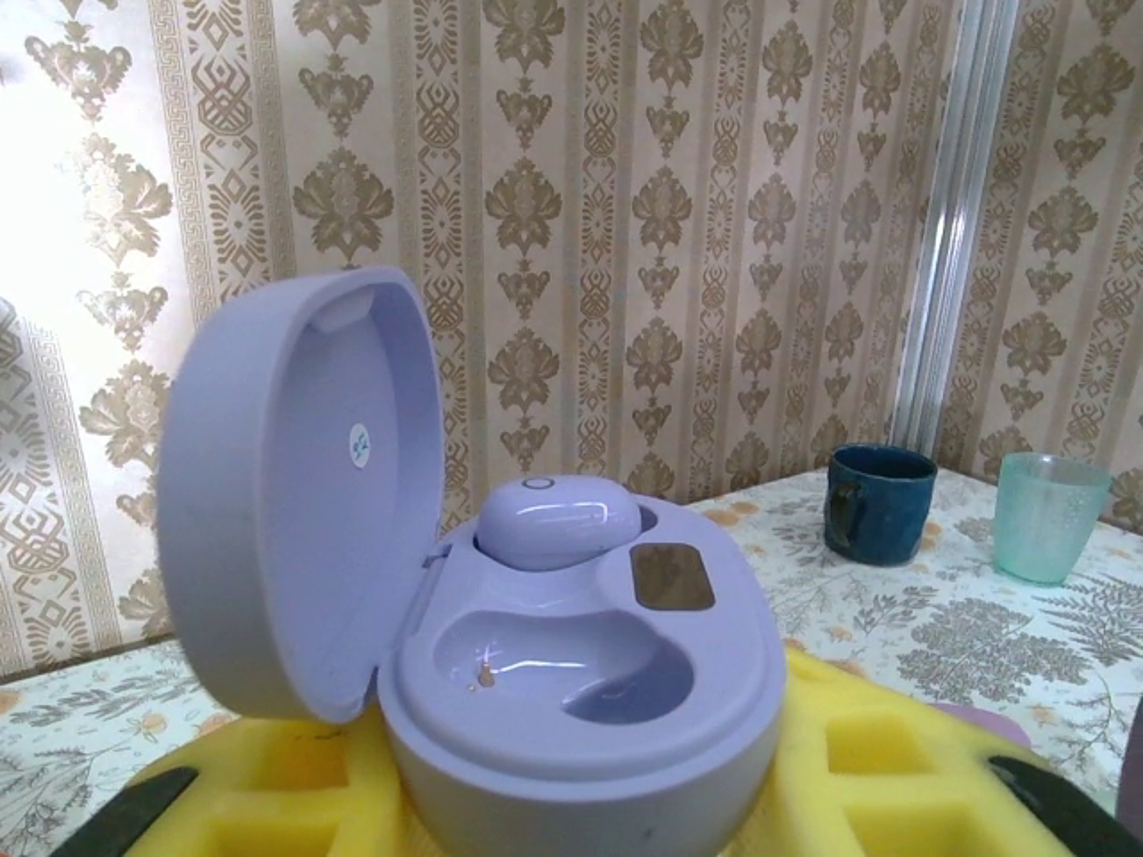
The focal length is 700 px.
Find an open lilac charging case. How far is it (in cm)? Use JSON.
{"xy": [590, 670], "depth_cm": 7.1}
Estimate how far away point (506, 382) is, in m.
0.594
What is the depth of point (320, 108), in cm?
46.2
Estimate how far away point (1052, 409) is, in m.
0.784
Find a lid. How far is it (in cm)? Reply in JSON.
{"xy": [295, 491], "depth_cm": 6.7}
